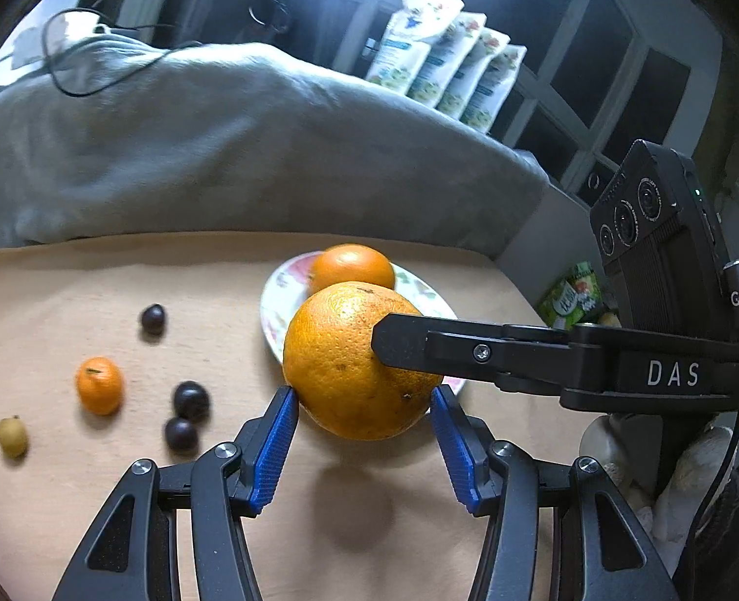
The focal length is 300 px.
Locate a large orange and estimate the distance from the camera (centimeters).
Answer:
(342,360), 10.8 centimeters

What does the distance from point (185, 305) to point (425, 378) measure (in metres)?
0.20

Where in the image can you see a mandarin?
(100, 385)

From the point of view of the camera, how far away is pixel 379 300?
0.12m

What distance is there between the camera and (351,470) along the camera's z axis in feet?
0.57

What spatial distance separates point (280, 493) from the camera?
14.8 cm

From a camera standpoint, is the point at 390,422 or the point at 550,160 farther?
the point at 550,160

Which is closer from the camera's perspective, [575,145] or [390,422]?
[390,422]

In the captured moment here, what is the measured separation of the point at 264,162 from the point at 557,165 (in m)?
1.88

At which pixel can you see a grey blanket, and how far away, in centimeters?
(224, 135), 20.2 centimeters

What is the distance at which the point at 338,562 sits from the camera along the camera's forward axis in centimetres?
12.5

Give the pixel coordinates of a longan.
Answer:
[12,436]

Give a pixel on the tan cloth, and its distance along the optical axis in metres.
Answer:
(126, 292), 0.197 metres

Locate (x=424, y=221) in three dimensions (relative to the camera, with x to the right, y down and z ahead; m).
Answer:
(0.072, -0.104, 0.381)

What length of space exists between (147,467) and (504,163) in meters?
0.45

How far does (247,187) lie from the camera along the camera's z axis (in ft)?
0.80

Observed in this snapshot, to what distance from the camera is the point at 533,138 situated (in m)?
1.24

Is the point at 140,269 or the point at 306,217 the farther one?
the point at 306,217

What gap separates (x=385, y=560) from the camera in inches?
5.20

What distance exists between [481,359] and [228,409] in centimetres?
16.6

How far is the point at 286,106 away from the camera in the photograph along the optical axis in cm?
20.8

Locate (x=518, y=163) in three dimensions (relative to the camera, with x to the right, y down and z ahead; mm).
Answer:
(215, -199, 363)
